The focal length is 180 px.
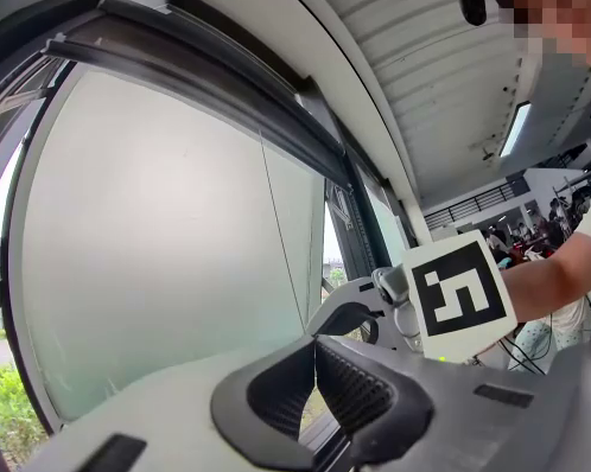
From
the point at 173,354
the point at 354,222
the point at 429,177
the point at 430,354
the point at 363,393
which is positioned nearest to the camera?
the point at 363,393

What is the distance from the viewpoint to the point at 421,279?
4.14 inches

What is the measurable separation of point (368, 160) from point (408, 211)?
160.0 centimetres

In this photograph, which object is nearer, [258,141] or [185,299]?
[185,299]

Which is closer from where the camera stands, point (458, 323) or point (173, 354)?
point (458, 323)

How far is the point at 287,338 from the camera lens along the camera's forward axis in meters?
0.569

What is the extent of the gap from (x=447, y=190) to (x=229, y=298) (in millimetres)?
4669

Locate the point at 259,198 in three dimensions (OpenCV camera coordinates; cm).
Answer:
(-10.5, -10.9, 51.7)

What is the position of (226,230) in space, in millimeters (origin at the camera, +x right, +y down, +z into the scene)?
(-173, -15, 438)

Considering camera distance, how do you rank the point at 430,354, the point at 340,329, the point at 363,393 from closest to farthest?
the point at 363,393 → the point at 430,354 → the point at 340,329

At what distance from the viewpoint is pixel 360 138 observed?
1521 millimetres

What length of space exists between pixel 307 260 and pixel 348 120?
1.300 m

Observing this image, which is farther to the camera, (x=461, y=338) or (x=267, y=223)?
(x=267, y=223)

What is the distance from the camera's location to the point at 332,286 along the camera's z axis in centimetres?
63.0

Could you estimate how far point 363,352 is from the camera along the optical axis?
2.77 inches

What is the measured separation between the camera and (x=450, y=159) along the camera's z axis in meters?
2.206

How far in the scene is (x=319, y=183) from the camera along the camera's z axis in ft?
2.299

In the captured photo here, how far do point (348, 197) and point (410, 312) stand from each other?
565 millimetres

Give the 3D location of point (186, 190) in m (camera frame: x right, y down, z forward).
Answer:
(-0.239, -0.103, 0.367)

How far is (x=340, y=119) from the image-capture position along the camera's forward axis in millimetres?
1305

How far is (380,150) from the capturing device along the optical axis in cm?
168.5

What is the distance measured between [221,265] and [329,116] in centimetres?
81.8

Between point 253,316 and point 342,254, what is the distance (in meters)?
0.370
